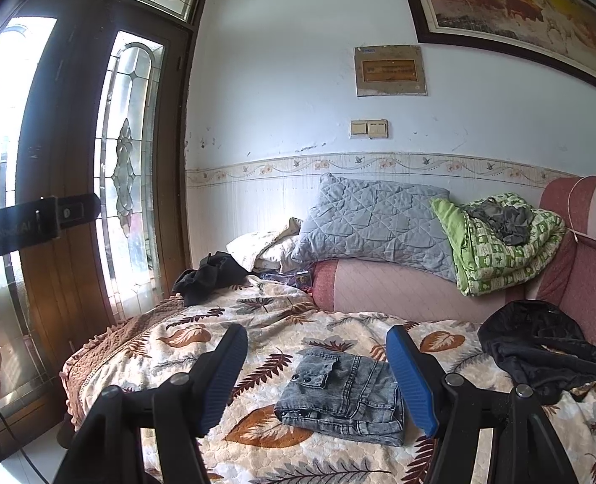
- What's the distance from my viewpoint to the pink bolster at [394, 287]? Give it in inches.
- ~32.6 in.
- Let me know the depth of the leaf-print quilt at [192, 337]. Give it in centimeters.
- ~64.5 cm.
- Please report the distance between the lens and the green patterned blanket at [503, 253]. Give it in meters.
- ~0.596 m.
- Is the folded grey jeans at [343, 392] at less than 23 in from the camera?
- Yes.
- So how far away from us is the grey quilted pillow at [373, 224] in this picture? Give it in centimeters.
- ~88.0 cm.
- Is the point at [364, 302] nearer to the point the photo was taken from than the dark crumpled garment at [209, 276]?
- Yes.
